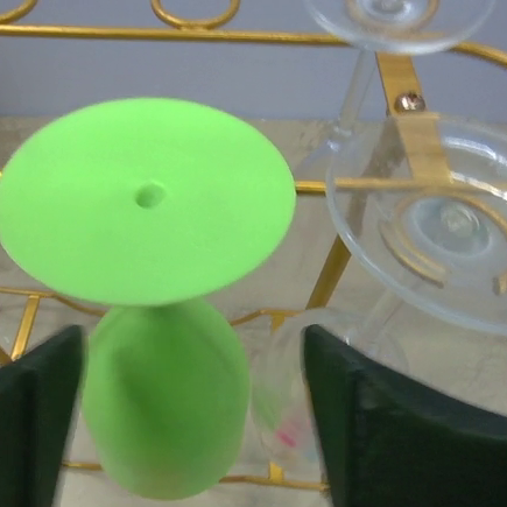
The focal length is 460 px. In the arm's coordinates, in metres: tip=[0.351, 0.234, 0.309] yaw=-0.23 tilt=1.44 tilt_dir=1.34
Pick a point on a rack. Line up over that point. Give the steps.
Rack: pixel (400, 81)
Where the gripper would land: (192, 334)
Gap right in the picture ≈ 0.072 m
Gap up in the picture ≈ 0.074 m
Picture right, in the arm's axes = (cos(yaw), sin(yaw)) = (cos(-0.23), sin(-0.23)) = (0.974, -0.228)
Picture up, in the arm's axes = (-sin(yaw), cos(yaw)) = (0.228, 0.974)
Move = gap right · picture right + gap up · picture up = 0.072 · (0.974, -0.228) + 0.074 · (0.228, 0.974) = (0.087, 0.056) m
New position = tip + move = (0.351, 0.234) + (0.087, 0.056) = (0.438, 0.290) m
Distance to move = √(0.087² + 0.056²) = 0.103 m
Lined up already (within 0.02 m)? 0.103 ≥ 0.02, so no
